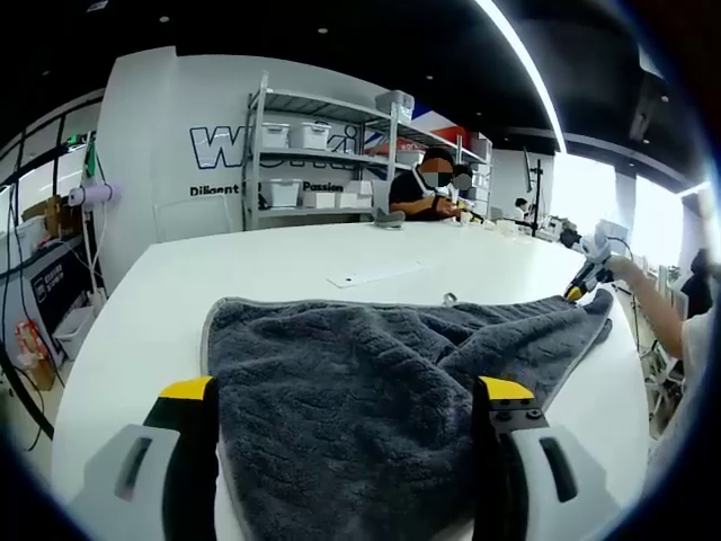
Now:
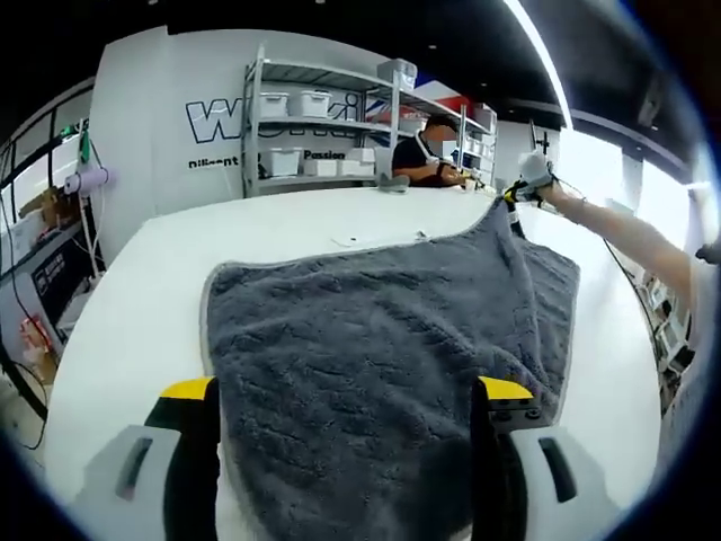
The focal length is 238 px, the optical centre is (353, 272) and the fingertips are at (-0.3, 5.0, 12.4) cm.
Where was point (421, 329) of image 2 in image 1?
[401, 369]
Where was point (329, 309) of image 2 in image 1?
[318, 350]
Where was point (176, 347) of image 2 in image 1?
[177, 375]
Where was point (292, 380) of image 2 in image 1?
[282, 411]
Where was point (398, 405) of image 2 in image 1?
[372, 435]
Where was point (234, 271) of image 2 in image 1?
[235, 307]
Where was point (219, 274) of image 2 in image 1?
[220, 309]
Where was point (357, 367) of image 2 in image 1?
[340, 402]
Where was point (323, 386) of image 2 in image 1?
[309, 416]
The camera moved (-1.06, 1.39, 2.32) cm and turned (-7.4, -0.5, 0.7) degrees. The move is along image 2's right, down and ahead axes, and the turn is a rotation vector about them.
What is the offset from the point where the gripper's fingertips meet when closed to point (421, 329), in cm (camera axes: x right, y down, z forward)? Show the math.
Same point in image 1: (401, 369)
Lens distortion: small
With the camera's turn undone = (401, 369) rotated by (7.4, 0.5, -0.7) degrees = (402, 334)
Shift in x = 402 - 421 = -19 px
Pixels from centre = 402 - 353 = 49 px
Depth = (focal length · move right - pixels from centre · move ahead) / shift = (238 · (-1.06) - 49 · 2.32) / (-19) = (-252.28 - 113.68) / (-19) = -365.96 / (-19) = 19.3 cm
Right of the camera ≈ 5.8 cm
Down from the camera ≈ 4.9 cm
From the fingertips = (right, down, depth) - fingertips = (5.8, 4.9, 19.3) - (-0.3, 5.0, 12.4) = (6.1, -0.1, 6.9) cm
Between the fingers? no
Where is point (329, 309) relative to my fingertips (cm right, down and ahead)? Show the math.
Same point in image 1: (318, 350)
Lens distortion: small
With the camera's turn undone = (318, 350) rotated by (7.4, 0.5, -0.7) degrees = (322, 317)
Shift in y = 317 - 309 = 8 px, too small to triangulate
Estimated depth ≈ 21.7 cm
Right of the camera = (x - centre x) · depth / focal length = (329 - 353) · 21.7 / 238 = -2.2 cm
Down from the camera = (y - centre y) · depth / focal length = (309 - 272) · 21.7 / 238 = 3.4 cm
From the fingertips = (right, down, depth) - fingertips = (-2.2, 3.4, 21.7) - (-0.3, 5.0, 12.4) = (-1.9, -1.6, 9.3) cm
Between the fingers? no
